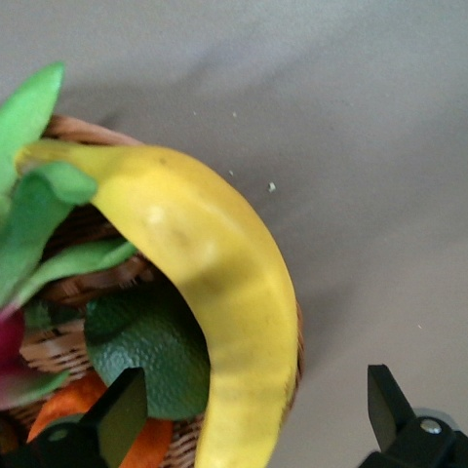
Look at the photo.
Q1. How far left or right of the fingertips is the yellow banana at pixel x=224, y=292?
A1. 0.8 cm to the left.

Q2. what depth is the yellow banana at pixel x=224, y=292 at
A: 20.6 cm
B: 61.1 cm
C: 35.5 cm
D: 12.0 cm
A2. D

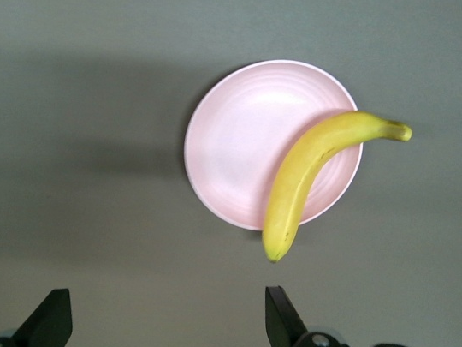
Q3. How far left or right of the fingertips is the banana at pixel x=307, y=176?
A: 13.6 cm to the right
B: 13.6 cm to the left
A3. A

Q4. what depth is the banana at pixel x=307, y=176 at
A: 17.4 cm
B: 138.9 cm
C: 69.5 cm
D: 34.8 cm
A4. D

